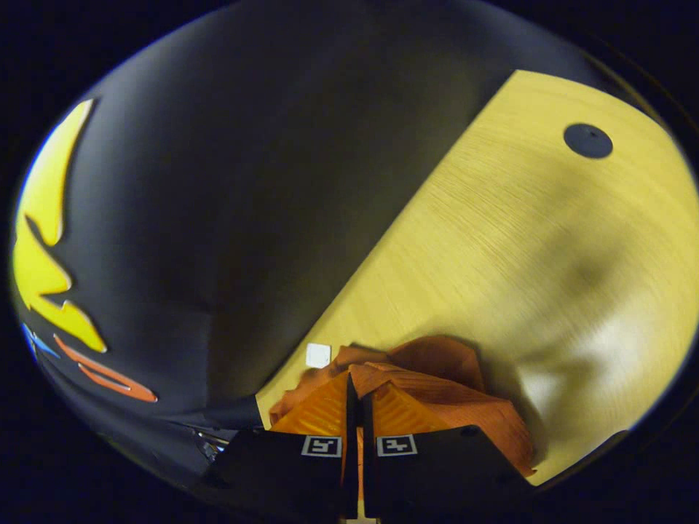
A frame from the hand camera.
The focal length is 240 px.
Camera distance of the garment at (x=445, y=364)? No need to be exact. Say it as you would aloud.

nineteen centimetres

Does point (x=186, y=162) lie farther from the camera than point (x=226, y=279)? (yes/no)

no

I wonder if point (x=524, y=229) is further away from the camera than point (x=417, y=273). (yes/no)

no

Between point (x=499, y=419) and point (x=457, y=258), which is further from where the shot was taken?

point (x=457, y=258)

